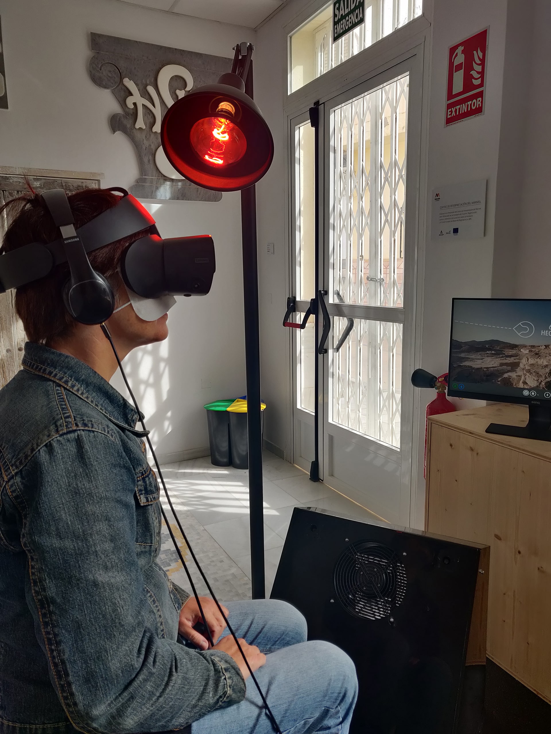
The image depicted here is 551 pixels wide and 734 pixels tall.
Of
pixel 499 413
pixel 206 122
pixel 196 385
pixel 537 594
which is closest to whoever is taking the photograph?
pixel 206 122

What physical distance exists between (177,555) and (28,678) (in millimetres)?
1961

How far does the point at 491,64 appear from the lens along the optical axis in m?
2.00

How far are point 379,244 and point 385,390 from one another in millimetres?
785

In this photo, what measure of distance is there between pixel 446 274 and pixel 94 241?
5.82 ft

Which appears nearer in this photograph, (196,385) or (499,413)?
(499,413)

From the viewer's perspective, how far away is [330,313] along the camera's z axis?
3.28m

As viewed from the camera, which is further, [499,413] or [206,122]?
[499,413]

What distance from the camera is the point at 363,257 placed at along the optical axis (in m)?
2.95

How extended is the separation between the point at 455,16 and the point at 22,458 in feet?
7.72

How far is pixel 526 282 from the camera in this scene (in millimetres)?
2125

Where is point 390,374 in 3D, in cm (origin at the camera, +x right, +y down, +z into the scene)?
(61, 4, 283)

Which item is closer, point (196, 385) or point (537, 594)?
point (537, 594)

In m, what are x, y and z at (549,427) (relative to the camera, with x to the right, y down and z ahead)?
(0.87, 0.19, 1.68)

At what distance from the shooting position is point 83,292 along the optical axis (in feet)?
2.70

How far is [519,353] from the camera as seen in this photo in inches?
67.0

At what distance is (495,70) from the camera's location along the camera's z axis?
6.53 ft

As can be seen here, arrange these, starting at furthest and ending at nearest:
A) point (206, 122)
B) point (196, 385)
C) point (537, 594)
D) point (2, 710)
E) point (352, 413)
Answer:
point (196, 385)
point (352, 413)
point (537, 594)
point (206, 122)
point (2, 710)

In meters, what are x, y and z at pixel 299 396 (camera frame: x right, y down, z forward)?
(0.17, 0.21, 3.76)

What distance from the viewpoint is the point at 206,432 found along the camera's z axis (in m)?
4.11

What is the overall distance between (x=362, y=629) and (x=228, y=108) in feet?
4.04

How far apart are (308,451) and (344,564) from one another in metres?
2.41

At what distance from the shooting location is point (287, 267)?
3.67m
